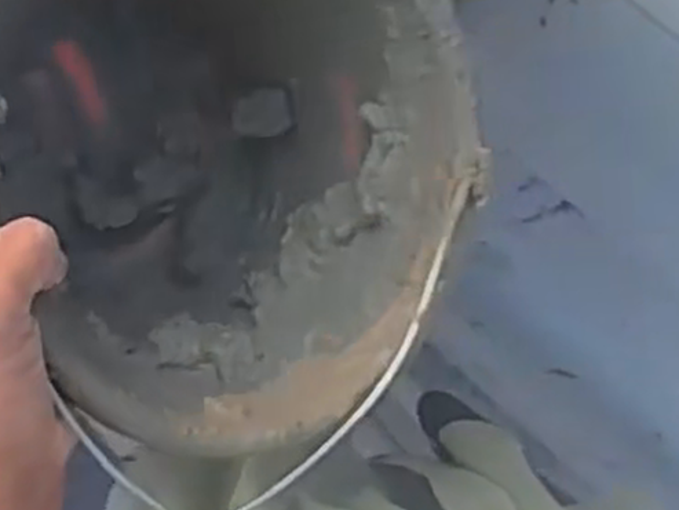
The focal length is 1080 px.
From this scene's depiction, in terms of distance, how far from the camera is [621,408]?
178.7cm

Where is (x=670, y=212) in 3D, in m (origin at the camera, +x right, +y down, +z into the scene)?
(0.260, -0.036, 0.910)

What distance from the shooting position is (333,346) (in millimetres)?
484

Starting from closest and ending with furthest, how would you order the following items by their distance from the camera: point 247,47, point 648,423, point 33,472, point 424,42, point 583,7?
point 33,472 < point 424,42 < point 247,47 < point 583,7 < point 648,423

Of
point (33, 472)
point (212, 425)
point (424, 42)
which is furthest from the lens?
point (424, 42)

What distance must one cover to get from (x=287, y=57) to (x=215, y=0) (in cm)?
4.6

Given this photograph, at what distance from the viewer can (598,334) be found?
67.68 inches

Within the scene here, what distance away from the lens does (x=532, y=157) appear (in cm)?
101.4

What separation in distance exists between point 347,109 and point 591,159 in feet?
1.48

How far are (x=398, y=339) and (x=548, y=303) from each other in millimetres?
1379

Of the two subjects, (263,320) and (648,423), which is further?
(648,423)

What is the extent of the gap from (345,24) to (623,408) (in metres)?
1.38

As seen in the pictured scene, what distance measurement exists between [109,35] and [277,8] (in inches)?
3.65

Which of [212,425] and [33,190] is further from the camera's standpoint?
[33,190]

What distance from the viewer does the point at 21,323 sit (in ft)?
1.17

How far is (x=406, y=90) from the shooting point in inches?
19.85

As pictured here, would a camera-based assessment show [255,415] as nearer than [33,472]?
No

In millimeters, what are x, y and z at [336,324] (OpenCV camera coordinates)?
(-2, 31, 498)

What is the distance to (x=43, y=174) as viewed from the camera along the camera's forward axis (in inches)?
21.25

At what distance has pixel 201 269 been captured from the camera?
581 mm

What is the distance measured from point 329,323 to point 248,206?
0.11m

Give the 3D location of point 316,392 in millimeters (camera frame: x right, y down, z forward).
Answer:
(-11, 57, 464)

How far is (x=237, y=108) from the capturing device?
556 millimetres
